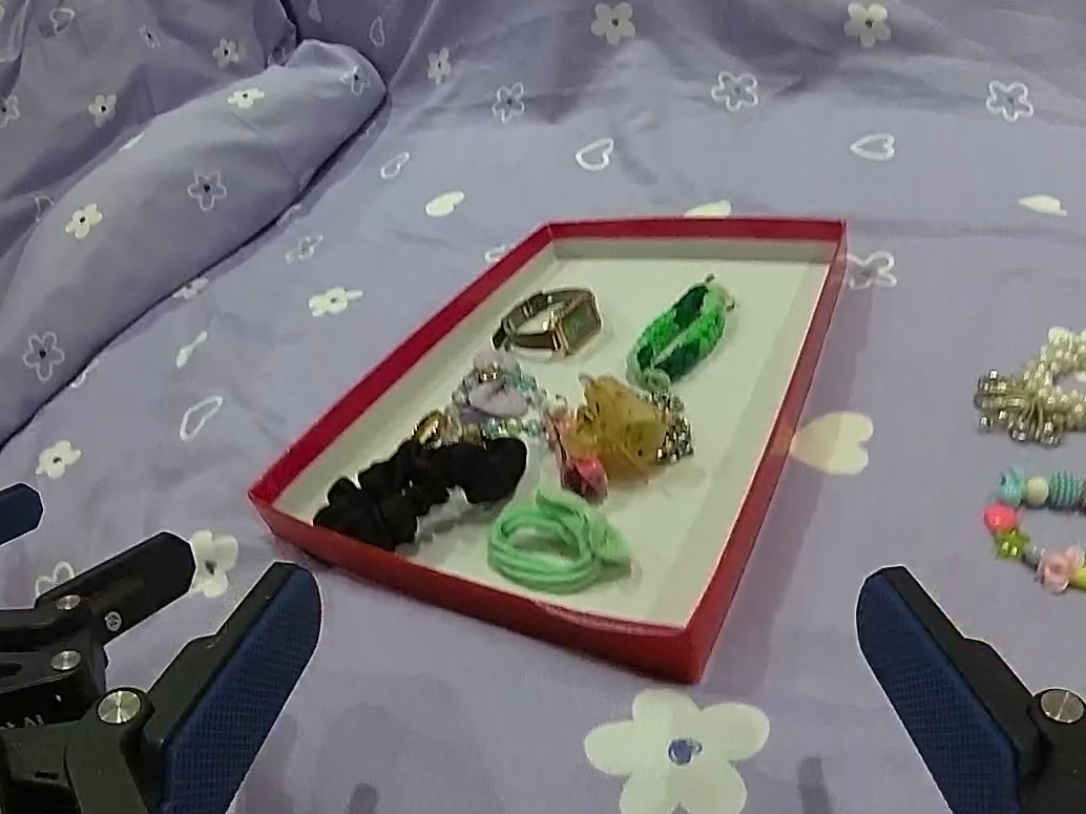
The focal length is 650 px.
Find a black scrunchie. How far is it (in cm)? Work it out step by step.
Location: (419, 486)
Edges: (328, 530), (519, 440)
Size in the image = sqrt((519 - 328)**2 + (530 - 440)**2) = 211 px
Actual size ~ 8.9 cm
Depth = focal length * actual size / size in the image = 650 * 8.9 / 211 = 27.4 cm
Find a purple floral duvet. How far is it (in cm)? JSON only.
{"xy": [98, 153], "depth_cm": 60.2}
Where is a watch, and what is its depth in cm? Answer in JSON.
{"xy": [556, 321], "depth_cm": 34.7}
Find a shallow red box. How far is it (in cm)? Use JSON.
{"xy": [487, 595], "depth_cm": 18.8}
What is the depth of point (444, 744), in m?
0.150
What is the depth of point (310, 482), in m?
0.291
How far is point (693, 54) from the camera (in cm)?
53.8
